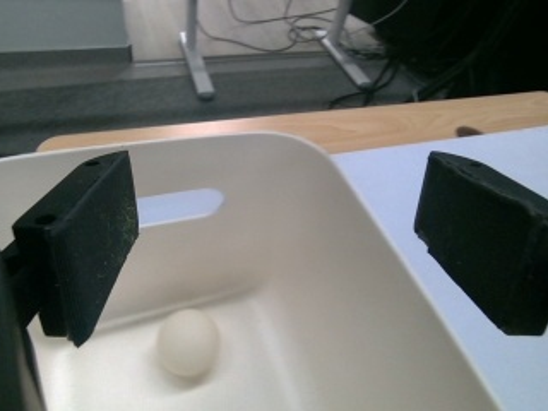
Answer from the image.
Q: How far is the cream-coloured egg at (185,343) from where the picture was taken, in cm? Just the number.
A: 23.9
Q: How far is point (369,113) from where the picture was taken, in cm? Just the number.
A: 52.8
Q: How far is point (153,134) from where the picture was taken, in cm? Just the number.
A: 40.4
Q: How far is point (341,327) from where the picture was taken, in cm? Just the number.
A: 20.7
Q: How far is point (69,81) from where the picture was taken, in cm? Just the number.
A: 148.7
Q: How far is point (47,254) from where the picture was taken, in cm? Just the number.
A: 6.7
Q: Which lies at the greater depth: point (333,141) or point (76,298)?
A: point (333,141)
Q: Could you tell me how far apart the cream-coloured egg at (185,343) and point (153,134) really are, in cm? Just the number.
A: 24.8
